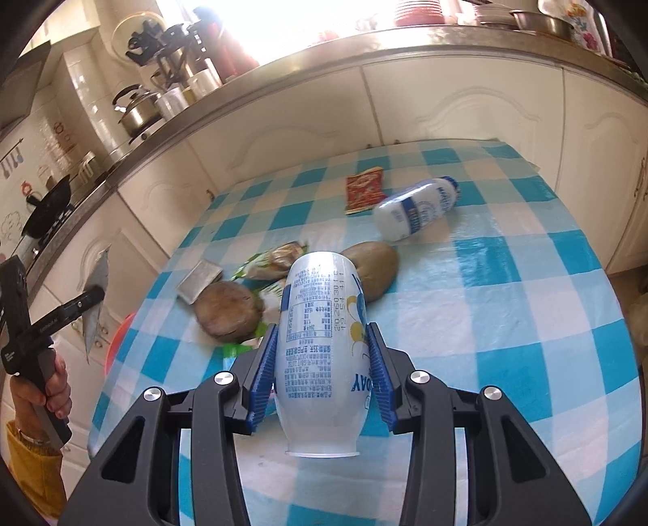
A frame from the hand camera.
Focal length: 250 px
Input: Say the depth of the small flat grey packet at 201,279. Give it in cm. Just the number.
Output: 28.3
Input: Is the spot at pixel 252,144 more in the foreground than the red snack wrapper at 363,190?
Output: No
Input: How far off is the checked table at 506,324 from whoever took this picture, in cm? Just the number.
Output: 14.4
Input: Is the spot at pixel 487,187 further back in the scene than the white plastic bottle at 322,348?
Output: Yes
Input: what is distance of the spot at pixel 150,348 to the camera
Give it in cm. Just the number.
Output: 24.2
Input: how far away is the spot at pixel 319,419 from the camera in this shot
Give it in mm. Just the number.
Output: 76
